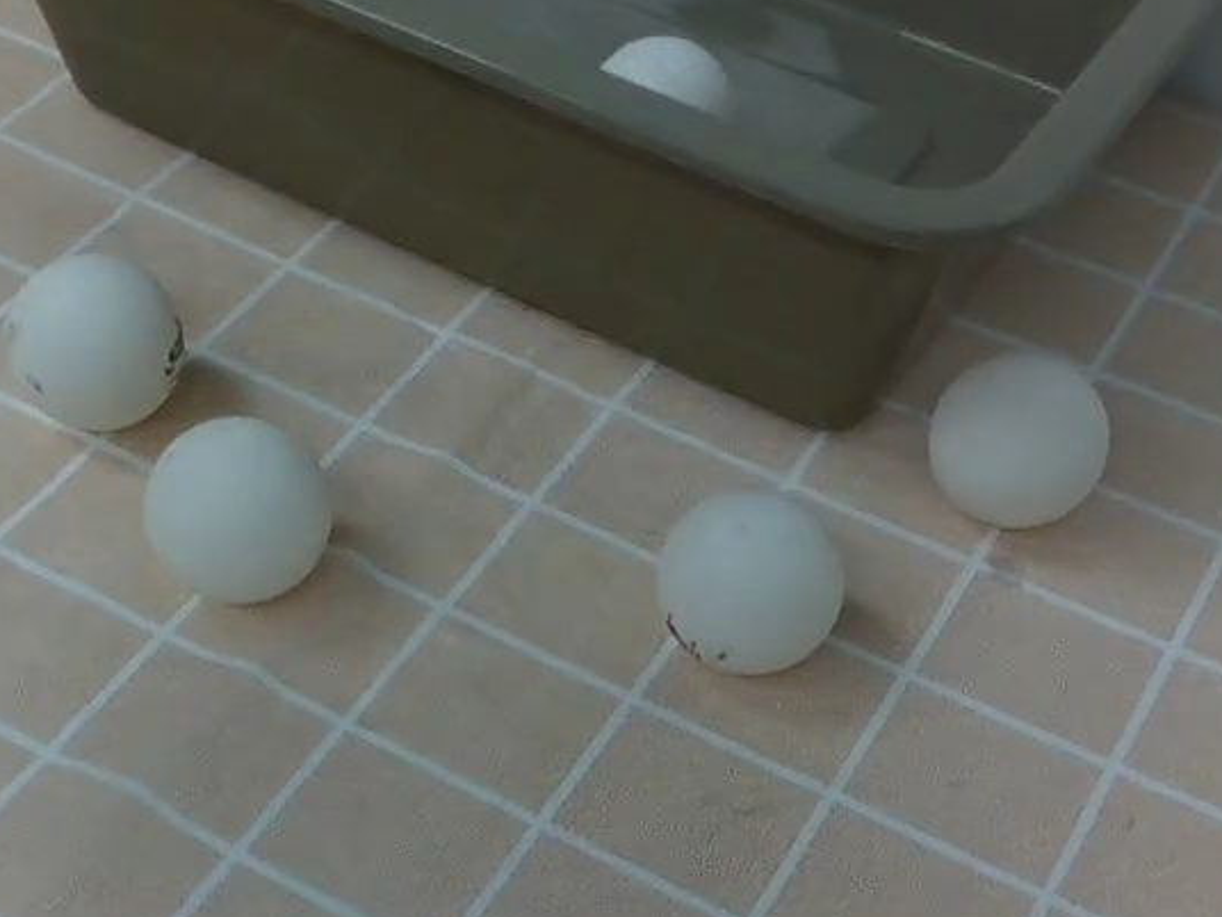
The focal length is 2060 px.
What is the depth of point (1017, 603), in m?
0.47
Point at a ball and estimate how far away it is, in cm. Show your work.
Position in the image: (753, 585)
Opposite edges: (657, 582), (844, 582)
Apparent span = 844 - 657 = 187 px
Actual span ≈ 3.9 cm
Depth = focal length × actual span / apparent span = 2060 × 3.9 / 187 = 43.0 cm
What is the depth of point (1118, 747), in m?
0.44
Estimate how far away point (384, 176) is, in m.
0.51
